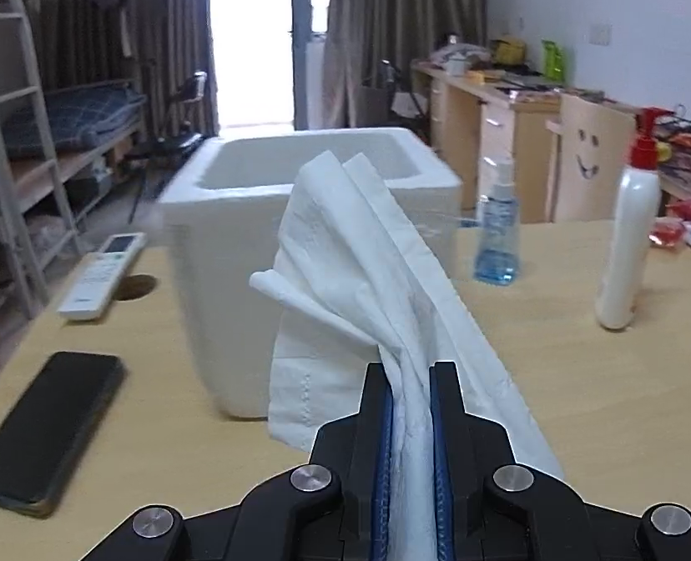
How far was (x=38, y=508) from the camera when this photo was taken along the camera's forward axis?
25.7cm

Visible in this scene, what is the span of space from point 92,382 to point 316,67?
3.59m

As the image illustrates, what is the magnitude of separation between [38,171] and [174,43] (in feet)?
6.30

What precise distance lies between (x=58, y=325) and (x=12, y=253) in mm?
1616

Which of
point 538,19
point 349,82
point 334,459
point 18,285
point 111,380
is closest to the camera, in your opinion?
point 334,459

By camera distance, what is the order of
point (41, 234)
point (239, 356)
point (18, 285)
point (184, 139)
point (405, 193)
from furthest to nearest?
point (184, 139)
point (41, 234)
point (18, 285)
point (239, 356)
point (405, 193)

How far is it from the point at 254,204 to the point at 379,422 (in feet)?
0.64

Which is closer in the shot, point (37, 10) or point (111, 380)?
point (111, 380)

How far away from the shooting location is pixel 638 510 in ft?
0.82

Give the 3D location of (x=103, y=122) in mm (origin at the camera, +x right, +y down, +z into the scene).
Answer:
(-1489, -916, 2771)

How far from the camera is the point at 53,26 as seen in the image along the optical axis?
10.064 ft

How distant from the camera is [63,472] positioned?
28.8 cm

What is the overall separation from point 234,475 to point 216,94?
369.6 cm

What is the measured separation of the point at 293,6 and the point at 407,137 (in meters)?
3.53

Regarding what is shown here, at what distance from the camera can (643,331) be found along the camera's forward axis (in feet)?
1.36

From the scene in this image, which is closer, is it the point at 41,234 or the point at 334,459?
the point at 334,459

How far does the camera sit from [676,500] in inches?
9.78

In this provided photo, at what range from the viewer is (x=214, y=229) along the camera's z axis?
0.916ft

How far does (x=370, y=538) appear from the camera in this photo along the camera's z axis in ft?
0.24

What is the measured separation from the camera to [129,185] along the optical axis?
126.93 inches

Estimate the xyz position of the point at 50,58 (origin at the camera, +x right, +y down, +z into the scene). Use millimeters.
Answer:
(-2299, -1605, 3175)

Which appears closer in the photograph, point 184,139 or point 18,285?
point 18,285

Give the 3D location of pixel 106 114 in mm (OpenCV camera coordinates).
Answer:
(-1515, -991, 2839)
